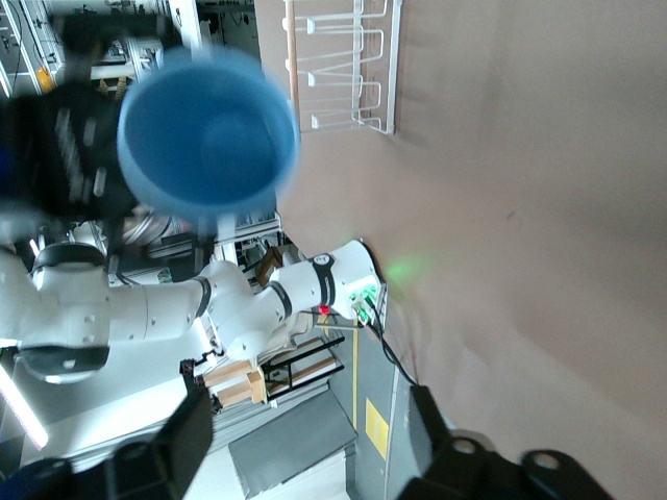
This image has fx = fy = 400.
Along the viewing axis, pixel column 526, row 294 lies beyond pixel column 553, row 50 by 0.13 meters.
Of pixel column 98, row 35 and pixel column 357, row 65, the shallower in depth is pixel column 98, row 35.
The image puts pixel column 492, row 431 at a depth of 0.76 meters.
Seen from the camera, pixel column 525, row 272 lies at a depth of 0.60 meters.
